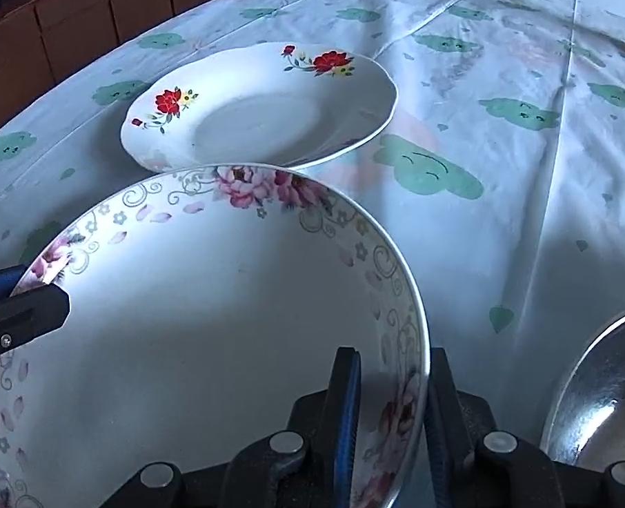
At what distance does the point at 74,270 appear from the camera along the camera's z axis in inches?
6.70

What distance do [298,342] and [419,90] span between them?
0.24 metres

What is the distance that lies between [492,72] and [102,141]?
13.21 inches

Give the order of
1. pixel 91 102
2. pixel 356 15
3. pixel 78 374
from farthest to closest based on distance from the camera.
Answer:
pixel 356 15 → pixel 91 102 → pixel 78 374

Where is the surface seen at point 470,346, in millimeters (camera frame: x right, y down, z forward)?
(65, 39, 166)

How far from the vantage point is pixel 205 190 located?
0.592 feet

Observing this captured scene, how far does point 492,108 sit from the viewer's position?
0.949 feet

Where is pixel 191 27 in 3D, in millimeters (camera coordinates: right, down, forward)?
(-157, -269, 449)

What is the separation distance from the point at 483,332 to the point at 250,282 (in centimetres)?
10.1

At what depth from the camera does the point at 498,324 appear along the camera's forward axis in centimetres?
17.1

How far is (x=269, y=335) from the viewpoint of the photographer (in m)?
0.16

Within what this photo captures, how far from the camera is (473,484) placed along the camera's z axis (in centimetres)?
6.6

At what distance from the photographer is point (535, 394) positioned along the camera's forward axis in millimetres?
148

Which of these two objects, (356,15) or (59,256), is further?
(356,15)

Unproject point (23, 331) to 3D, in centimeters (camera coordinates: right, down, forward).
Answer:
(-11.1, 2.9, 13.1)

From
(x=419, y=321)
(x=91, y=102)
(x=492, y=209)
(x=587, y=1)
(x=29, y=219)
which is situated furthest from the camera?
(x=587, y=1)

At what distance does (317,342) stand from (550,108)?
0.927 feet

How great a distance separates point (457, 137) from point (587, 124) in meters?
0.12

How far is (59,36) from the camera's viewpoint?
4.924 ft

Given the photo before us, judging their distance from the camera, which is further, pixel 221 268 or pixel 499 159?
pixel 499 159

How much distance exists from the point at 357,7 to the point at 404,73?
0.21 m

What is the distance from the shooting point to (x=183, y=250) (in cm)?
18.1
